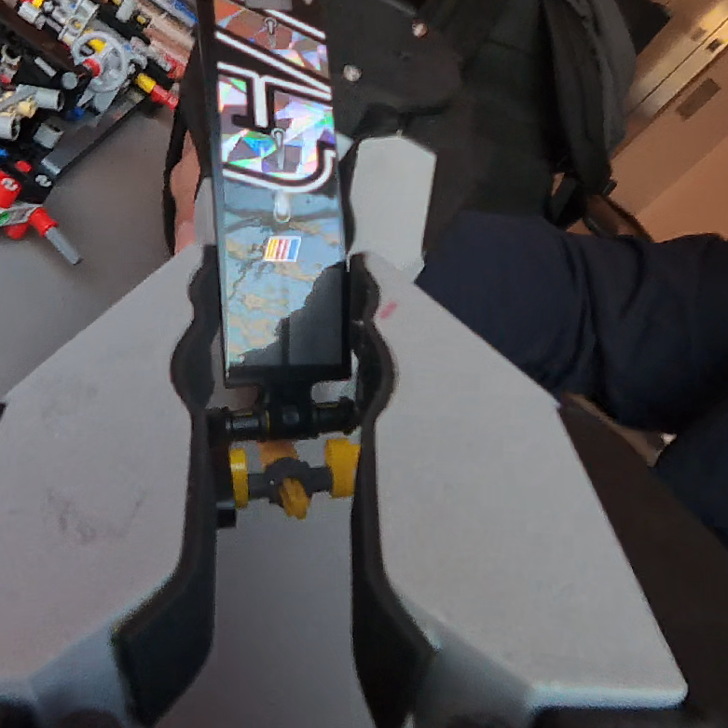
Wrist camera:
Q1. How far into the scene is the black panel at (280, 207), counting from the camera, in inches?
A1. The camera is 5.3 in from the black panel at (280, 207).

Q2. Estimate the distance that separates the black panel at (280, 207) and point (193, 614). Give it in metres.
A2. Roughly 0.080 m.

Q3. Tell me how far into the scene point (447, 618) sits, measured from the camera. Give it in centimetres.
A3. Roughly 7.1 cm.

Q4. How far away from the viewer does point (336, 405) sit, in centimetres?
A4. Around 14.3 cm.

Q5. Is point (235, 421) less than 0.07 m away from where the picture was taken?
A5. no

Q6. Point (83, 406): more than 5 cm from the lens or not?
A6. yes

